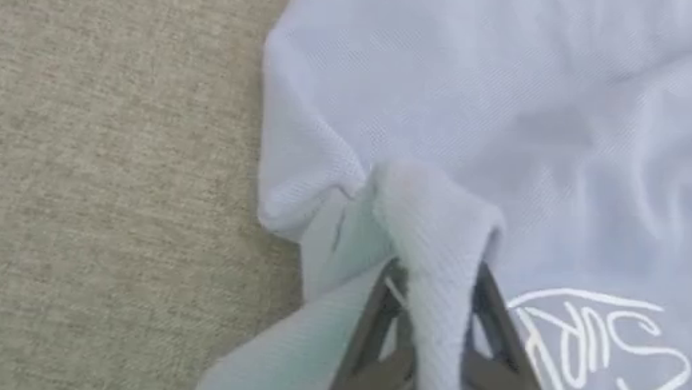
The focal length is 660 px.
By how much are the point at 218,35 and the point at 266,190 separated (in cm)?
5.5

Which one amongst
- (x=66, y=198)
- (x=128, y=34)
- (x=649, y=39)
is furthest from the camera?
(x=649, y=39)

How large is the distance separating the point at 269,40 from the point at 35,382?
10.0cm

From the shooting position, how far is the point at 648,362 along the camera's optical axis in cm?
15.4

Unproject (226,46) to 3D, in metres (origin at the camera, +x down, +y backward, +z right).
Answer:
(-0.042, -0.188, -0.033)

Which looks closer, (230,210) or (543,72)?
(230,210)

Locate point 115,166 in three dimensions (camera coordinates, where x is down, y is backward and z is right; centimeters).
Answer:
(-0.7, -16.3, -5.5)

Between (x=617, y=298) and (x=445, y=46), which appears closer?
(x=617, y=298)

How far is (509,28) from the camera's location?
19.9 centimetres

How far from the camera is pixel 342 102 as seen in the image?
0.18 m

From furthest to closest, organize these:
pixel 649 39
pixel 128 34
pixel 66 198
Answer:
pixel 649 39, pixel 128 34, pixel 66 198

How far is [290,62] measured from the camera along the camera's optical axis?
0.579 ft

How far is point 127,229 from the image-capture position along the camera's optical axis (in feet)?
0.52

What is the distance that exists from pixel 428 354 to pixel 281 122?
0.10 metres

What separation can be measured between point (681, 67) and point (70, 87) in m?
0.18

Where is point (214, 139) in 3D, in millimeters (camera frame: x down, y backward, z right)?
(-14, -173, -34)

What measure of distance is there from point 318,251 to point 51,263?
0.192 feet

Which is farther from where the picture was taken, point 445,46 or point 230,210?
point 445,46

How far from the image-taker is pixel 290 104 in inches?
6.63

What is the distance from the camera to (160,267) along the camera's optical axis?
0.15 meters

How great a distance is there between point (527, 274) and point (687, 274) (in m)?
0.06

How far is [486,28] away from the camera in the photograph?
196 millimetres

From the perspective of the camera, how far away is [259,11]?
19.7 cm
